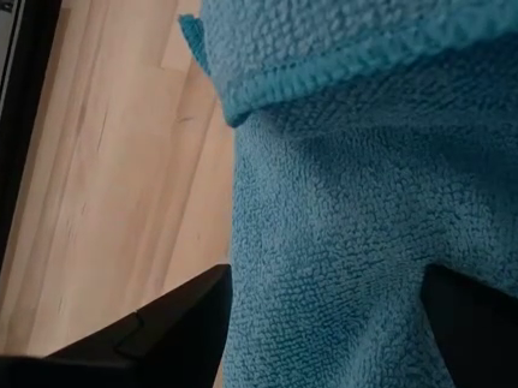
Can you tell me how I should move the hand, sideways, vertically and forward or back, to get to the blue towel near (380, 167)? Round it.

Right 1cm, then up 3cm, then forward 1cm.

